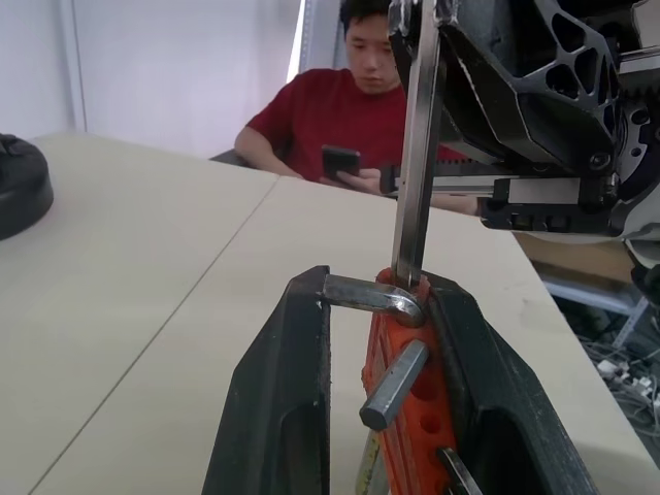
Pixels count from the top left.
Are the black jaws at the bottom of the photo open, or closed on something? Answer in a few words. Closed on an object
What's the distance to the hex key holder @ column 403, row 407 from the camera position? 6.8 cm
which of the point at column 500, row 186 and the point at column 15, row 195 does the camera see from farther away the point at column 15, row 195
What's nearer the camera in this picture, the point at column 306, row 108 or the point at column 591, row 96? the point at column 591, row 96
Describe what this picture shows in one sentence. A black gripper holds an orange-red hex key holder above a pale table, with another robotic mechanism at the upper right and a person in a red shirt looking at a phone in the background.
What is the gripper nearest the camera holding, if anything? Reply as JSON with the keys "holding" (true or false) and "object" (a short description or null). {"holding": true, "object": "orange-red hex key holder with metal hex keys in it"}
